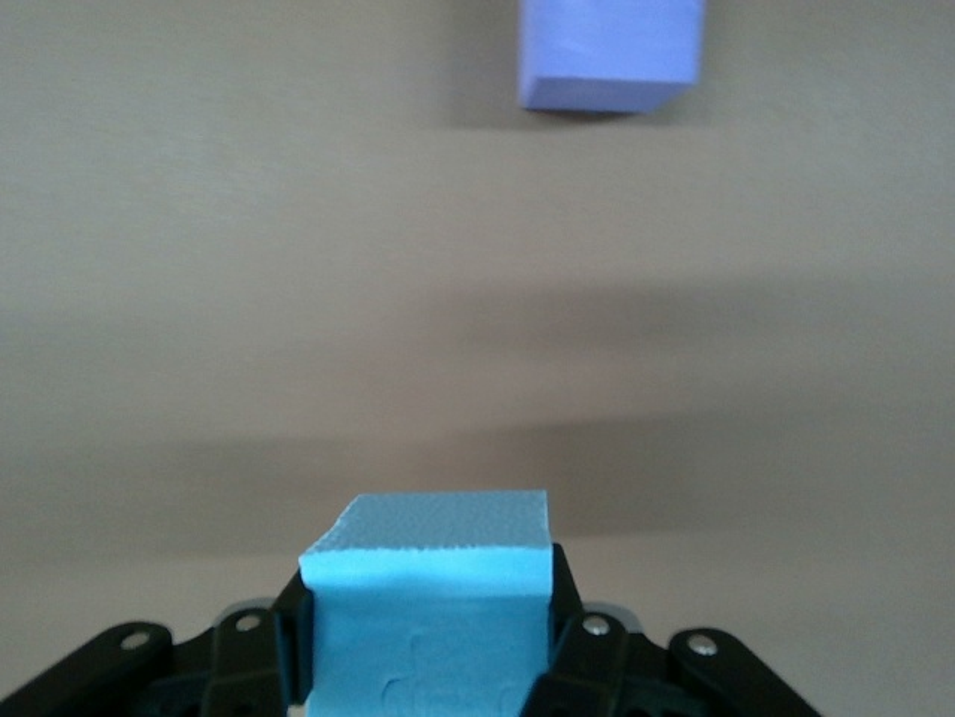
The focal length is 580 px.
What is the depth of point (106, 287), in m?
0.278
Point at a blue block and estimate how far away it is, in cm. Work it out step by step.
Pixel: (433, 583)
Edge pixels: (317, 604), (548, 604)
Size in the image = 548 - 317 = 231 px
Real size ≈ 5.2 cm
Depth = focal length · real size / size in the image = 580 · 5.2 / 231 = 13.1 cm
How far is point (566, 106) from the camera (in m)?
0.252
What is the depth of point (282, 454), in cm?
30.1
